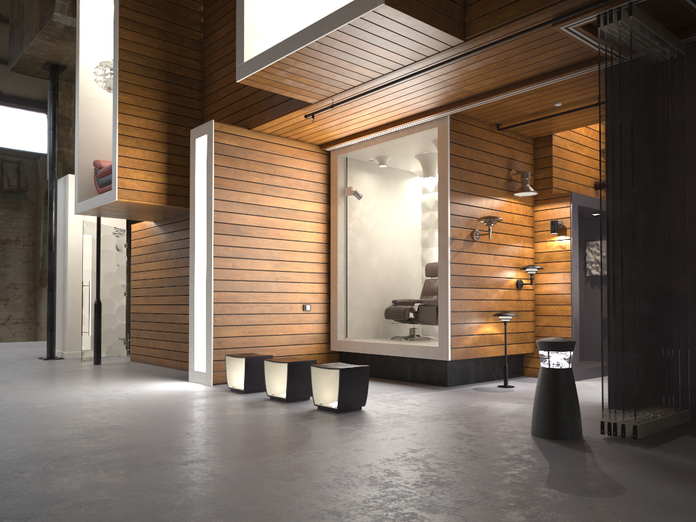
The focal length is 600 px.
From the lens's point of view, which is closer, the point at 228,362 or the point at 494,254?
the point at 228,362

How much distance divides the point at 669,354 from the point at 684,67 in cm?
226

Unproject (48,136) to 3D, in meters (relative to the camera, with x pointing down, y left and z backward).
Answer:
(-2.83, 5.48, -11.02)

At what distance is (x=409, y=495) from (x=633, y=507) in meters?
1.02

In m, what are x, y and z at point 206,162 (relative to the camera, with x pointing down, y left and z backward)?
(-1.51, 1.66, -7.09)

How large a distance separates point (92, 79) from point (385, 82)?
509 centimetres

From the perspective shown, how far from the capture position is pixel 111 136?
29.0 feet

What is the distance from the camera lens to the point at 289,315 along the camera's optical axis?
767 cm

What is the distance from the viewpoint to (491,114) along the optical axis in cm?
674

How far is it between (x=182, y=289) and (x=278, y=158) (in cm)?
243

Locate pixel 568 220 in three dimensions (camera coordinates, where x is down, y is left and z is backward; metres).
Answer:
(-0.86, -2.70, -7.38)

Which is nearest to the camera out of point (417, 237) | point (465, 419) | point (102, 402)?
point (465, 419)

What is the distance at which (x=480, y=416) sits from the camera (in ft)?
16.4

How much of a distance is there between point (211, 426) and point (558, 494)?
2.66 metres

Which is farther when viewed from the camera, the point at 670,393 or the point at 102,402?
the point at 102,402

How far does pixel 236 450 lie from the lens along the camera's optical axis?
3.85m

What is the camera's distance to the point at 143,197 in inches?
301

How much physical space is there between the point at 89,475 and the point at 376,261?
18.6 feet

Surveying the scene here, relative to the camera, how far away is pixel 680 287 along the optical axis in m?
4.60

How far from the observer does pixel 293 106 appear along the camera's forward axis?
6641 mm

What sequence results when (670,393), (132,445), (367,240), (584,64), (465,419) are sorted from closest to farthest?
(132,445) → (670,393) → (465,419) → (584,64) → (367,240)

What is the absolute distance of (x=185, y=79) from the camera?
8.06 meters
